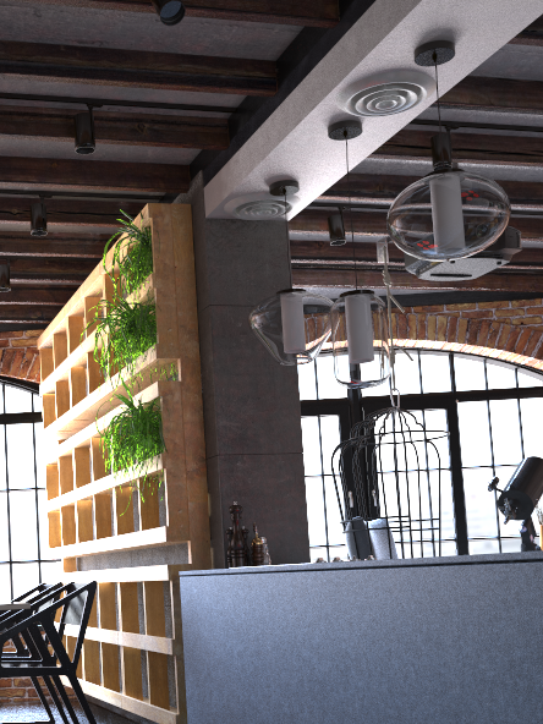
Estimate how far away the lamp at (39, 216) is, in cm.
532.1
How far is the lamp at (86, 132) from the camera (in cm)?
432.0
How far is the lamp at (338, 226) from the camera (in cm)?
571.7
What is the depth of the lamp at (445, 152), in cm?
472.5
